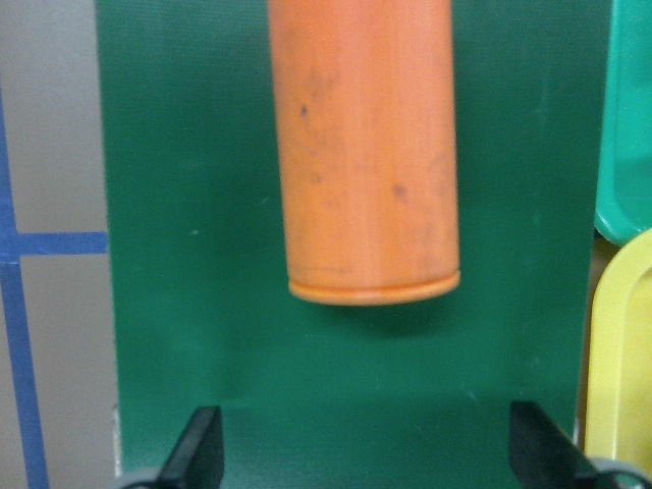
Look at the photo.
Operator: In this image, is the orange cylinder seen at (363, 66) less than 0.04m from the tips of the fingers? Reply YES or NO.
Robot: NO
